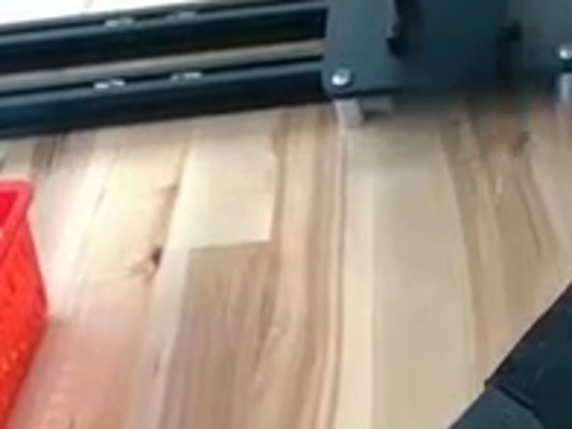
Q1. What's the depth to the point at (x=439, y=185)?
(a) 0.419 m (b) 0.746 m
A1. (a) 0.419 m

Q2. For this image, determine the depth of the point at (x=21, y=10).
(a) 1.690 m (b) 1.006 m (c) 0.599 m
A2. (c) 0.599 m

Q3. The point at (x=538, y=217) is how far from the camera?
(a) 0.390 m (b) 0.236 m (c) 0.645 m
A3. (a) 0.390 m

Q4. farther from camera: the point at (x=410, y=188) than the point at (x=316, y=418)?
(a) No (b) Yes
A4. (b) Yes

